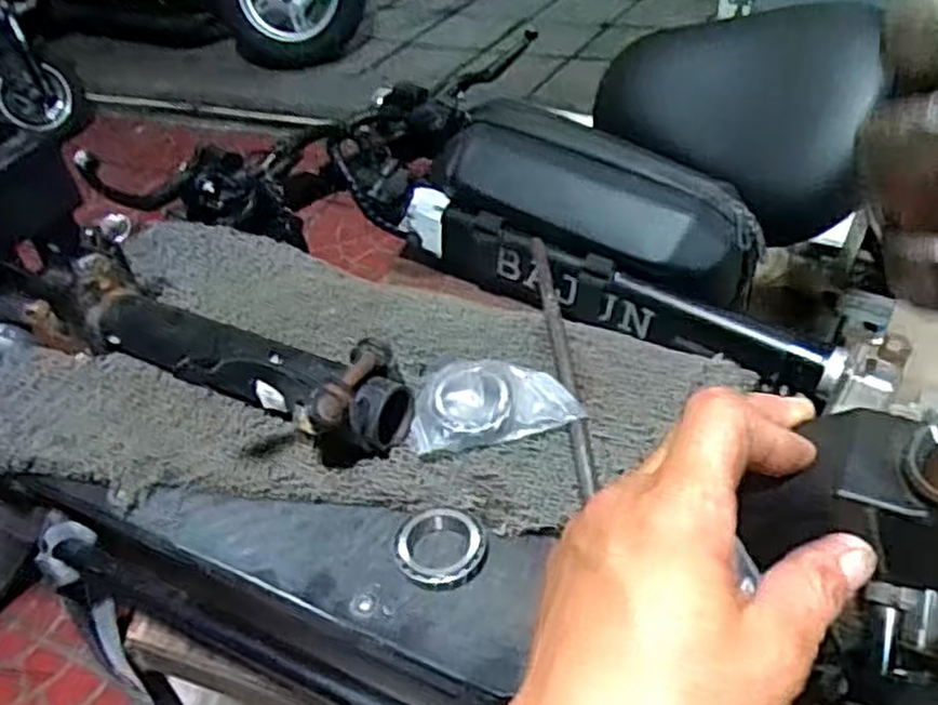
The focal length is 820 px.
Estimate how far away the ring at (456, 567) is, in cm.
39.0
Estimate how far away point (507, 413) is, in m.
0.421
